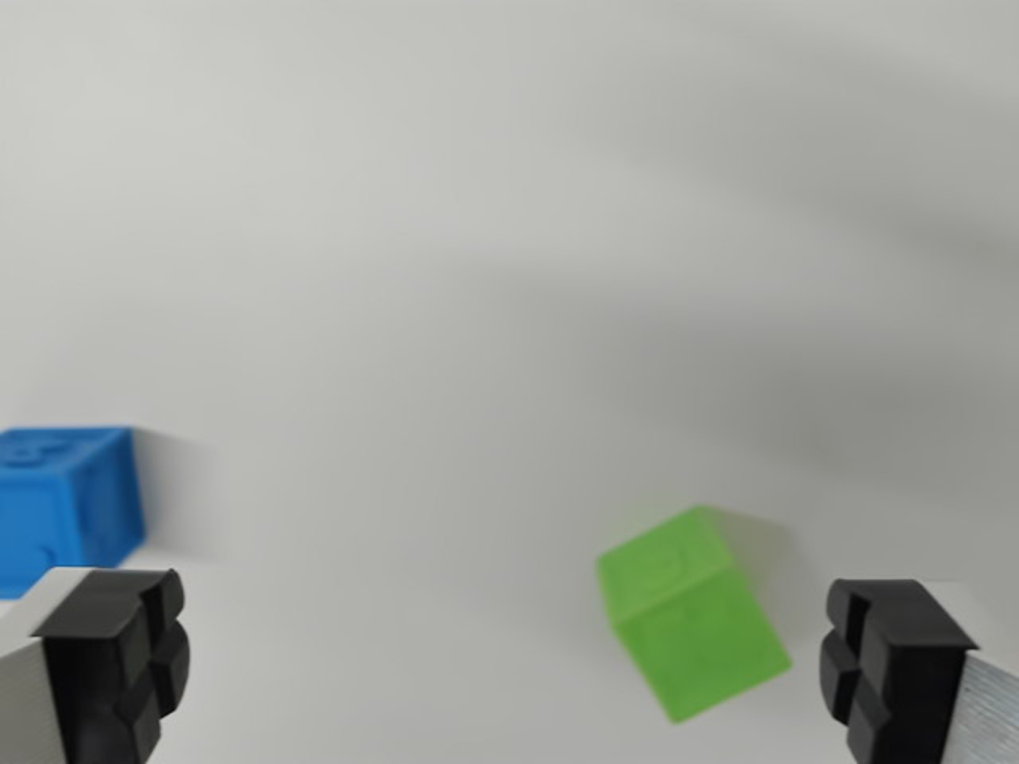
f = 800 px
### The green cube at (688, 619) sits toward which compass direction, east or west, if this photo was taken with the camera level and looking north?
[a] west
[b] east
b

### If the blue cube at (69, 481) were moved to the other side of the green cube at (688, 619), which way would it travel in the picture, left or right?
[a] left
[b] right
b

